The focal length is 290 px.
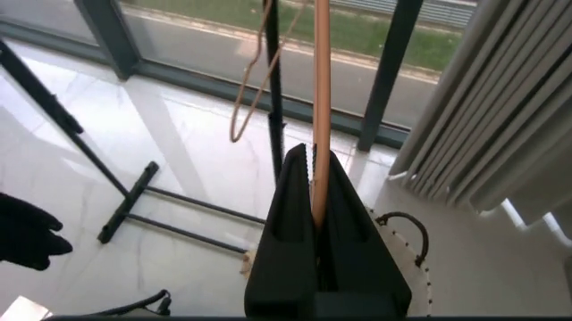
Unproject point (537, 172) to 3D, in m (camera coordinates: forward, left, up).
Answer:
(1.003, -0.890, -0.036)

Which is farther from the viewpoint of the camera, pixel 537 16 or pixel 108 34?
pixel 108 34

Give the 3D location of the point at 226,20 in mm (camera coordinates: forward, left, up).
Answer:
(1206, 248, 601)

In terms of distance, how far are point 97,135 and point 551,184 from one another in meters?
1.89

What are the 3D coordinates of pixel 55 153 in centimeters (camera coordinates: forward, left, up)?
(130.9, 106.1, 3.9)

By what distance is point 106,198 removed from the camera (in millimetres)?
1203

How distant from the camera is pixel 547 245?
1137mm

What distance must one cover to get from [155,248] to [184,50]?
961mm

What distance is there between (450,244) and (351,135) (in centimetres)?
63.1

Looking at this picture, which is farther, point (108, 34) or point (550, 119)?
point (108, 34)

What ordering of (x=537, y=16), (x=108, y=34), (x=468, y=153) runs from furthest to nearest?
(x=108, y=34) > (x=468, y=153) > (x=537, y=16)

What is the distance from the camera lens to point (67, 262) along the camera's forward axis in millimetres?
1074

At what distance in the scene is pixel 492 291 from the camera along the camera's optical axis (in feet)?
3.52

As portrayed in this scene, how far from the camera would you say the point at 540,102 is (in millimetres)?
815

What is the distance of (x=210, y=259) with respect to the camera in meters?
1.10

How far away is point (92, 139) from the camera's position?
53.31 inches

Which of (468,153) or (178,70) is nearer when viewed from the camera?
(468,153)

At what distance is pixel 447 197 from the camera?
120.2cm

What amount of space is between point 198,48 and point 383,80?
0.89 meters

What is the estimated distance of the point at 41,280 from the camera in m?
1.04

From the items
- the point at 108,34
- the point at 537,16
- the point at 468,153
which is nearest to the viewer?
the point at 537,16

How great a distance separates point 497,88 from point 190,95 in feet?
4.32

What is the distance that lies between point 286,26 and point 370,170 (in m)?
0.72
